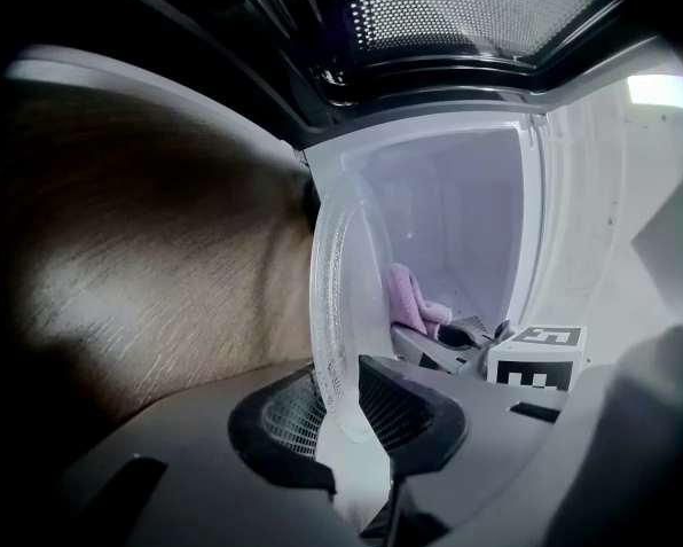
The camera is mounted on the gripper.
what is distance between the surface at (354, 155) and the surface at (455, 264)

355 mm

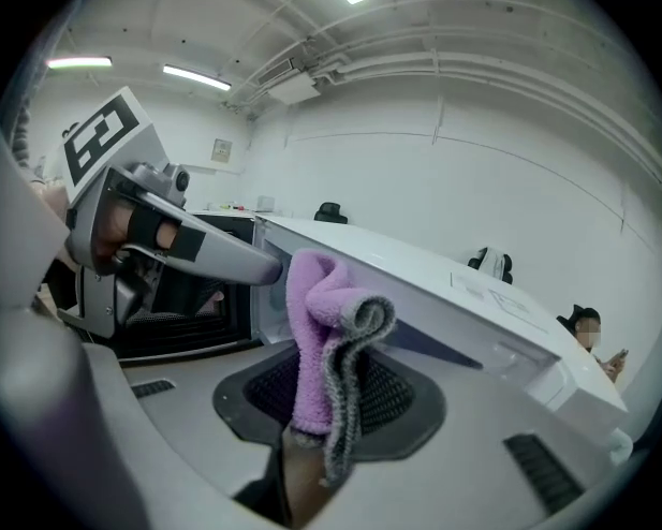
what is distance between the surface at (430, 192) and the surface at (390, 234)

635 mm

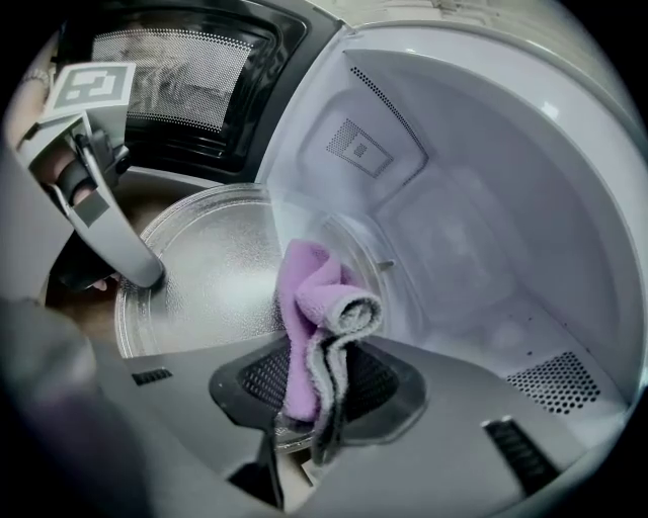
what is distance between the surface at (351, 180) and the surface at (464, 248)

237 mm

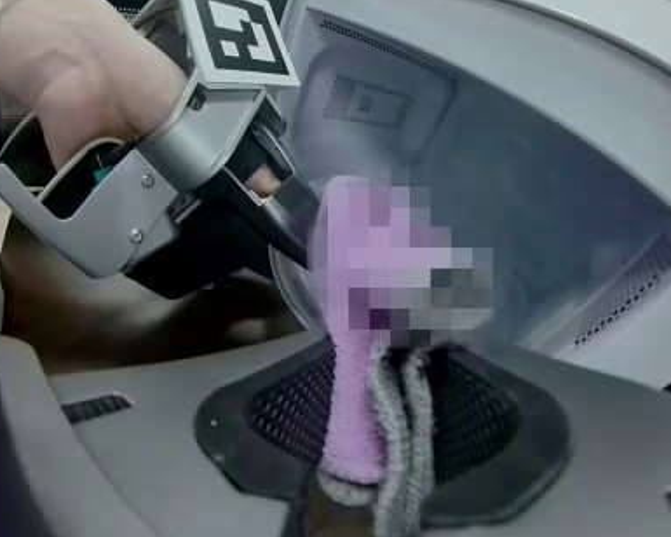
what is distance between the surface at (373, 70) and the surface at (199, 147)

249 mm

